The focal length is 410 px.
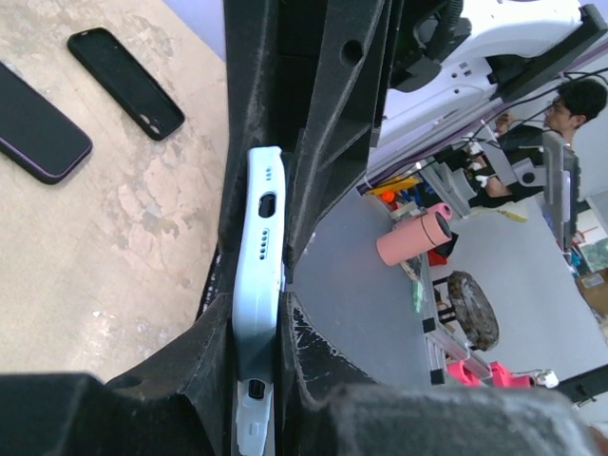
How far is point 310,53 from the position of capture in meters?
0.18

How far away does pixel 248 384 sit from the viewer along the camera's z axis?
11.2 centimetres

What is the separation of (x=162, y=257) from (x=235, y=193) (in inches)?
12.10

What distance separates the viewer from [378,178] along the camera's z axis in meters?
0.91

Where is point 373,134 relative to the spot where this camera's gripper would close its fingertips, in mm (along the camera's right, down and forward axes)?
(48, -70, 47)

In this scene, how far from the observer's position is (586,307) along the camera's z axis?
246.0 cm

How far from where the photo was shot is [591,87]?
200.1 centimetres

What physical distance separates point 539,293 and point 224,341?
116.15 inches

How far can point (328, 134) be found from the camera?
0.491 feet

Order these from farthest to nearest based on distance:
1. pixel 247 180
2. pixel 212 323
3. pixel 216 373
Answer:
pixel 247 180, pixel 212 323, pixel 216 373

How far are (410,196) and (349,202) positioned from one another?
41.2 centimetres

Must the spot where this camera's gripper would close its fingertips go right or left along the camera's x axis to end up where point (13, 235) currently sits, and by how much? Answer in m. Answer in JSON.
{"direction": "left", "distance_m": 0.222}

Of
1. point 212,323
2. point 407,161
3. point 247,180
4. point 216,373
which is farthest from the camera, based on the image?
point 407,161

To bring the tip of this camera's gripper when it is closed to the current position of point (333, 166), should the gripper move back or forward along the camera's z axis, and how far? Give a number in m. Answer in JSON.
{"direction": "forward", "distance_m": 0.043}

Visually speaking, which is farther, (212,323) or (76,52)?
(76,52)

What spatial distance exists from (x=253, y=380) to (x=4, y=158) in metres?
0.35

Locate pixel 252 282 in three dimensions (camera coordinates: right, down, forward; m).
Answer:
(-0.014, 0.015, 0.108)

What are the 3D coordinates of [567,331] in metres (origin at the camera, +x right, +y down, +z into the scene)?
(1.525, 0.599, 2.429)

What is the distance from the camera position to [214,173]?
55.9 centimetres

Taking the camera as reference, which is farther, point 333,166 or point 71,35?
point 71,35

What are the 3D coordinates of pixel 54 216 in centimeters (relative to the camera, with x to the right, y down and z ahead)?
(-22.4, -1.1, 35.3)

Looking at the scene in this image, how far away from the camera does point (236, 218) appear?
0.15m

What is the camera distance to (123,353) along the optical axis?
348 mm

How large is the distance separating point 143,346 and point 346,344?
327 mm

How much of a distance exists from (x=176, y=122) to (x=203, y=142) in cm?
5.1

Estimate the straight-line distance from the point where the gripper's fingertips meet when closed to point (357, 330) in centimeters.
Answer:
53.5

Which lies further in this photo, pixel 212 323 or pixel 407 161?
pixel 407 161
